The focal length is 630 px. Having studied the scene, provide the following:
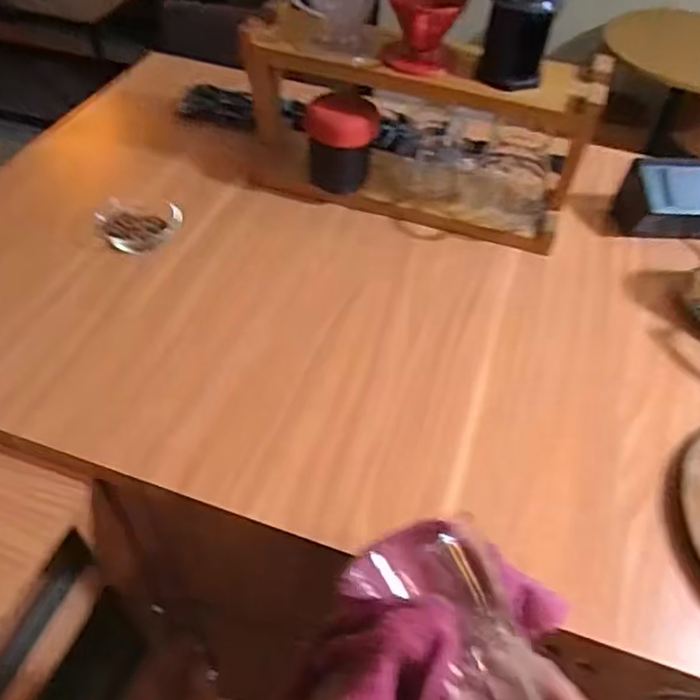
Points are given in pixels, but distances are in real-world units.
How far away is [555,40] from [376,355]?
2.339 m

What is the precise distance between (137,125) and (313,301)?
48.4 centimetres

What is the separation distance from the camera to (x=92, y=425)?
621mm

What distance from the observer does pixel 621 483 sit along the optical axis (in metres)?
0.601

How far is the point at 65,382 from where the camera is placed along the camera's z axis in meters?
0.652

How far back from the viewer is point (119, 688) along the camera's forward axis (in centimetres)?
85.6

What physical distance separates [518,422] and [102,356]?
17.61 inches

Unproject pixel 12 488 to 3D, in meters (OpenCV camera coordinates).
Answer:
(-0.321, 0.132, 0.594)

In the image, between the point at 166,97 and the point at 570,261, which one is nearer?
the point at 570,261

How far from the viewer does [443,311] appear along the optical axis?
753mm

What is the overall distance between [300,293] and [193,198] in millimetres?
234

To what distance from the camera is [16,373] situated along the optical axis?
0.655m

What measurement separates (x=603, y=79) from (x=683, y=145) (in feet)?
6.529

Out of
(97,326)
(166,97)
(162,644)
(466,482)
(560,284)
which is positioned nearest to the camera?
(466,482)

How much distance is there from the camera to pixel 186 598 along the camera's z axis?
36.10 inches

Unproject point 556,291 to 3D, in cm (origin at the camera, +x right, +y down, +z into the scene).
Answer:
(25.7, -7.2, 78.0)

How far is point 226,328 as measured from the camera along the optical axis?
717mm

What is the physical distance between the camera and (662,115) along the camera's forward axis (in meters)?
2.408

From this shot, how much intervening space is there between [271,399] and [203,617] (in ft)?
1.505

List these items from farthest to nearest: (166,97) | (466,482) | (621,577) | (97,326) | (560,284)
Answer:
(166,97) > (560,284) > (97,326) > (466,482) > (621,577)

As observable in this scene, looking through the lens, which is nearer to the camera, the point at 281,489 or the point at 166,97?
the point at 281,489

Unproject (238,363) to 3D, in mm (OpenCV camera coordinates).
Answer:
(-123, 15, 686)

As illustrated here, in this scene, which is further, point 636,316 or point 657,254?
point 657,254
